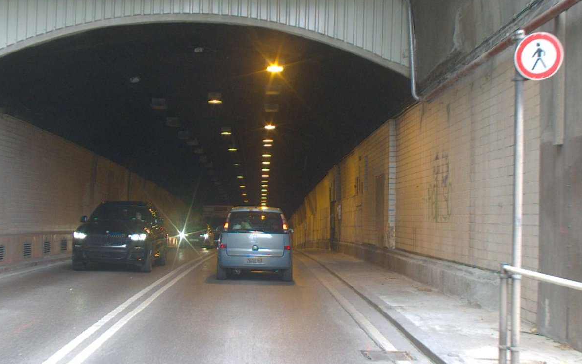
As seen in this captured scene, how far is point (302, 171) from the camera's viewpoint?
157 feet

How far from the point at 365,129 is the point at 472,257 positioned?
13.3 m

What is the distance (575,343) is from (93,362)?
5.18 meters

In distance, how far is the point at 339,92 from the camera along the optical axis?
73.1 ft

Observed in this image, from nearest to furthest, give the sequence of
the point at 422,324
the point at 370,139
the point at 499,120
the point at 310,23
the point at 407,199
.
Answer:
the point at 422,324, the point at 499,120, the point at 310,23, the point at 407,199, the point at 370,139

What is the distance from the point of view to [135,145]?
3514cm

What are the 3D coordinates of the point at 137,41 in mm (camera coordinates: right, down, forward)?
(-3559, -3087, 18313)

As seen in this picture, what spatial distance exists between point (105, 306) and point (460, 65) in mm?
7152

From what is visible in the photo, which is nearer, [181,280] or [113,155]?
[181,280]

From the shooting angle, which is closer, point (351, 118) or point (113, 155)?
point (351, 118)

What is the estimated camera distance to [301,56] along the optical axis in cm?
1881

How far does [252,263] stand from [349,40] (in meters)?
4.95

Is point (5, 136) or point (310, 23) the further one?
point (5, 136)

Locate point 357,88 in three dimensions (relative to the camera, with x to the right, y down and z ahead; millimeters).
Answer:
(1734, -2314, 20814)

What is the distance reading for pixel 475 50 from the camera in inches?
518

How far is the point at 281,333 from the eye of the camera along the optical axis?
32.4ft

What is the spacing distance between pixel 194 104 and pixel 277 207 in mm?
12607

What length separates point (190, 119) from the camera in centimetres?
3298

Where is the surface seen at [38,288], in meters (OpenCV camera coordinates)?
(-4.64, 1.86, 14.35)

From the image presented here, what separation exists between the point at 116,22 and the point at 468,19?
7497mm

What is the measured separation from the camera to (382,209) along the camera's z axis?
856 inches

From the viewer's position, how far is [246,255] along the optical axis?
16.5 m

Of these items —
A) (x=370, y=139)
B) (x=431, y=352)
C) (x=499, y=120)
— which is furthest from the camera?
(x=370, y=139)
